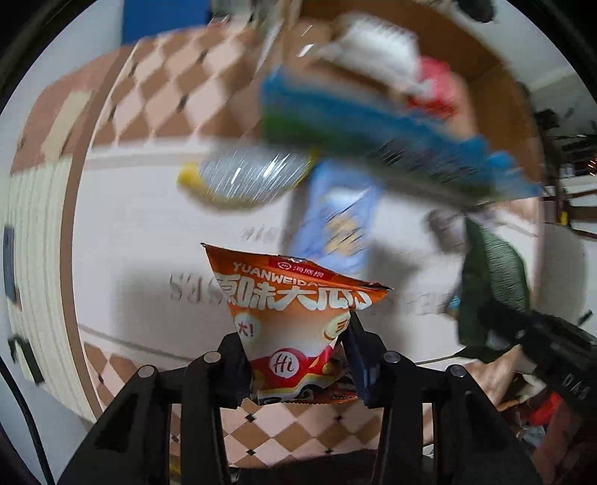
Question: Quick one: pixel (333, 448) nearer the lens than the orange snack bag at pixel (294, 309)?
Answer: no

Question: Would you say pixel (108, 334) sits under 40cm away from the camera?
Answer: yes

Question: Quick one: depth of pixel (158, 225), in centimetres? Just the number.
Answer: 20.4

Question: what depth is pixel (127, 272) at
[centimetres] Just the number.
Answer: 20.2

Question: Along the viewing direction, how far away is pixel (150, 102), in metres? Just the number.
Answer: 0.195

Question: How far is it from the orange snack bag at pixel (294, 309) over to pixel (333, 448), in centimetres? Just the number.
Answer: 32.1

